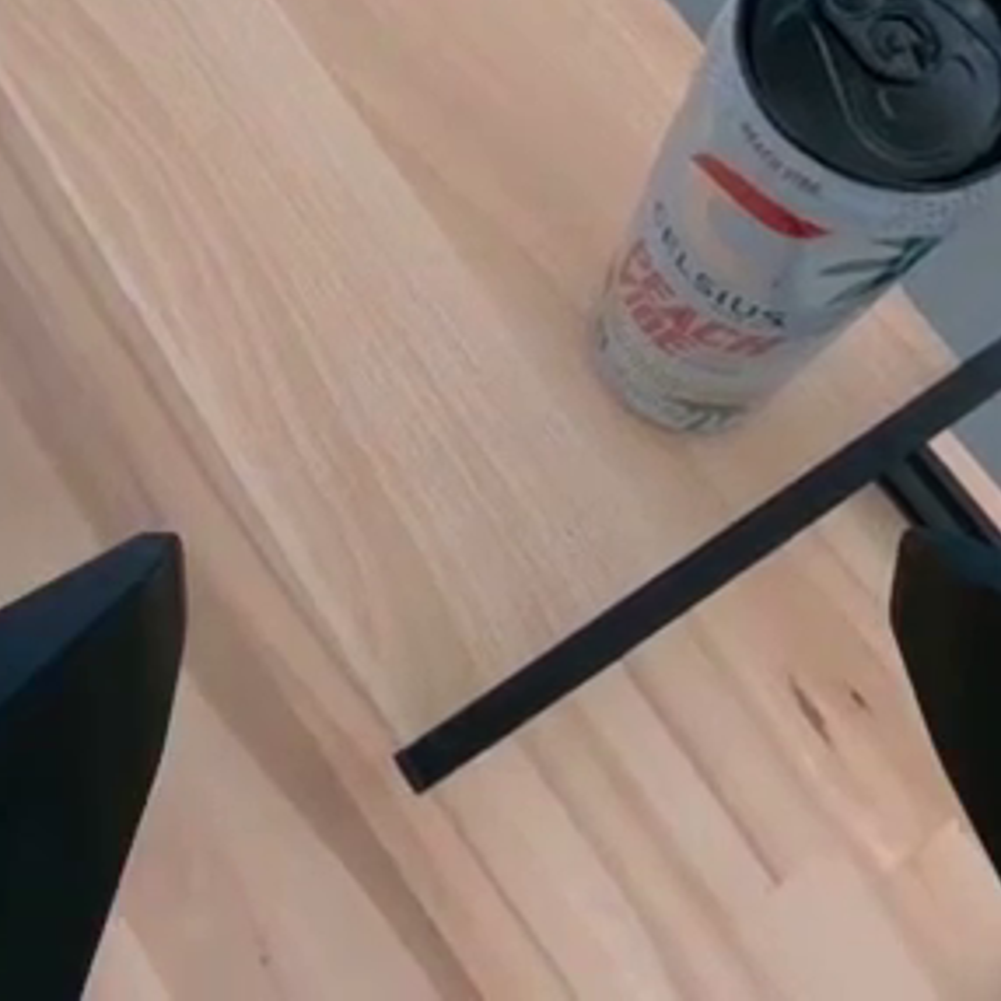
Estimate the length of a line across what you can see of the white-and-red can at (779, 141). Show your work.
Actual size ≈ 5.1 cm
Edge pixels: (701, 66), (910, 268)
Size in pixels = √((910 - 701)² + (268 - 66)²) = 291 px
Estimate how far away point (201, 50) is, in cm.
36.0
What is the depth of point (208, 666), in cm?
44.6
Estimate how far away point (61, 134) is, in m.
0.351
